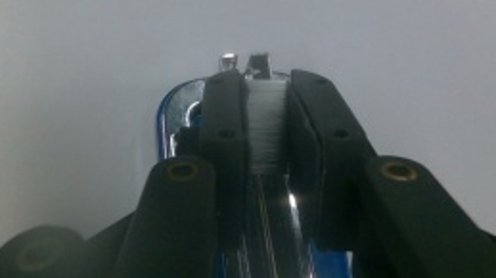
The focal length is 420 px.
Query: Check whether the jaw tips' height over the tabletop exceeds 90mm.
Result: no
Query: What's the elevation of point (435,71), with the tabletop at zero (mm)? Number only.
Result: 0
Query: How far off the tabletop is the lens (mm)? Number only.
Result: 149
